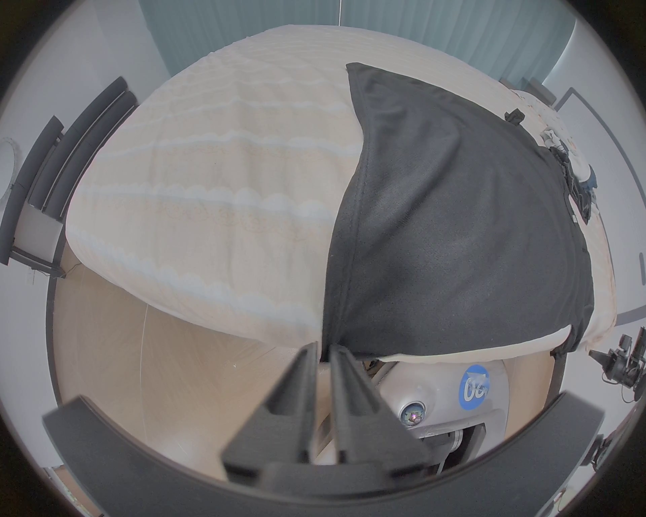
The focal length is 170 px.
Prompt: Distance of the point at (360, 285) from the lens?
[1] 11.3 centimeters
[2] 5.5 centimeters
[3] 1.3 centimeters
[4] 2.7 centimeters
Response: 1

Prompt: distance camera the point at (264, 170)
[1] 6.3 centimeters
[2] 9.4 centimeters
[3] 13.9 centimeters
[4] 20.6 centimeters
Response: 3

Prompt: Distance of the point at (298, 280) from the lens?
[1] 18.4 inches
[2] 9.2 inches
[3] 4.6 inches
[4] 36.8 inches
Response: 3

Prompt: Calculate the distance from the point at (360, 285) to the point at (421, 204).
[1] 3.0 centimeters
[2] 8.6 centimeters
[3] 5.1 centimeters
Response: 2

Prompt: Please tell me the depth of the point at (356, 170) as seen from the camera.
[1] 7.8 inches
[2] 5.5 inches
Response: 2

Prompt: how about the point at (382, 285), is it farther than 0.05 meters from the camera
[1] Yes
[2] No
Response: 1

